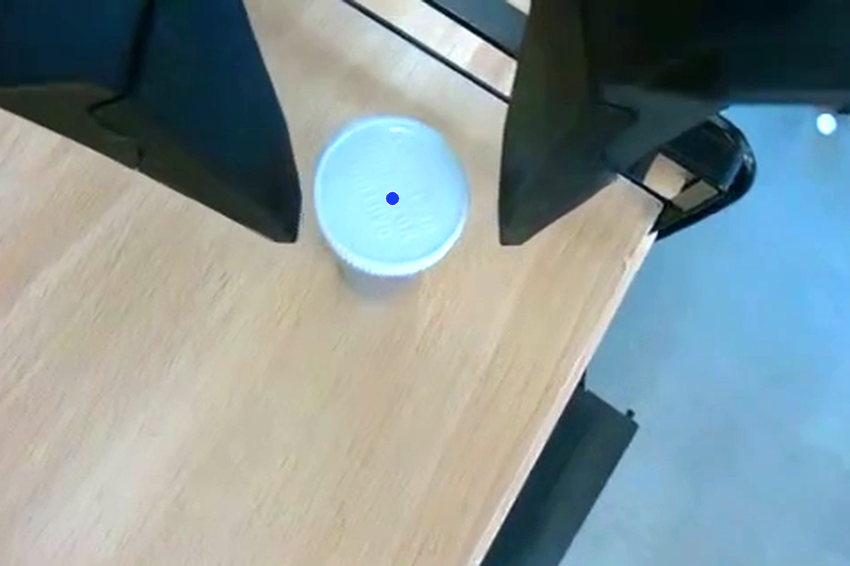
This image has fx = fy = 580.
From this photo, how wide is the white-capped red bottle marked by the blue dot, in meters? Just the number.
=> 0.026
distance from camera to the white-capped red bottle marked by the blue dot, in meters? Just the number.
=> 0.094
